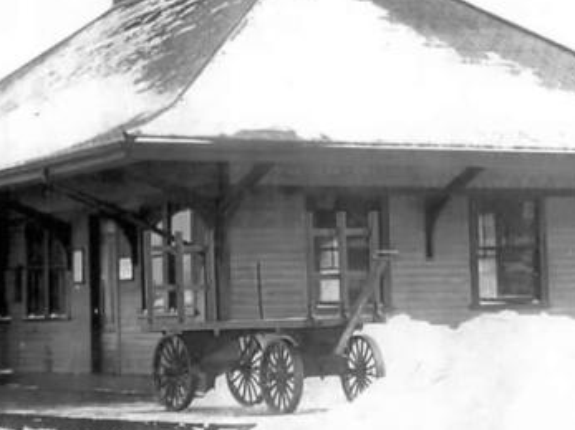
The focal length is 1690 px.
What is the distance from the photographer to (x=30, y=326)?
76.1 ft

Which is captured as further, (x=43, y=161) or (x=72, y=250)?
(x=72, y=250)

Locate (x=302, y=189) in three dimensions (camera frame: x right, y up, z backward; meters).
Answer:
(0.16, 0.27, -17.80)

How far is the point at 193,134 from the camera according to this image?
1599 centimetres

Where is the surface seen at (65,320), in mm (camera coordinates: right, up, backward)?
(-2842, -1346, -21940)

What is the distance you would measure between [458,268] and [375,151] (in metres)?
2.50

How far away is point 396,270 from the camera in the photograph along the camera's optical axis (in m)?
18.3

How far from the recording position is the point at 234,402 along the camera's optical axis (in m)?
16.7

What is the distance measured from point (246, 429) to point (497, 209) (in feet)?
19.4

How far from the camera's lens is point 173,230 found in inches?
722

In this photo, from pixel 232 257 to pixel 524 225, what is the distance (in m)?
3.78

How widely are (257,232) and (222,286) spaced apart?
0.71 meters

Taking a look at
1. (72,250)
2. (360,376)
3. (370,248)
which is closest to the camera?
(360,376)

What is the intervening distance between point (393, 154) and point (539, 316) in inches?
85.5

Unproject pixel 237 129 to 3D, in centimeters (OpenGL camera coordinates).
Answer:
(-48, 82, -1636)

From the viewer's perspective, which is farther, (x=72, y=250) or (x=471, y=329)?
(x=72, y=250)

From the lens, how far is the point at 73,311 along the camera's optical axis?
21.7 meters

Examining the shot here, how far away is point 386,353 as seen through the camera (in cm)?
1585

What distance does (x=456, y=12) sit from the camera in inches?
828

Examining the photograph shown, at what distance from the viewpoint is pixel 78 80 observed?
2288 centimetres

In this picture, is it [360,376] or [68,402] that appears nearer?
[360,376]

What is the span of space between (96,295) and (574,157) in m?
6.36

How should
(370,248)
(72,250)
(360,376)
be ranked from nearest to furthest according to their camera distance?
1. (360,376)
2. (370,248)
3. (72,250)
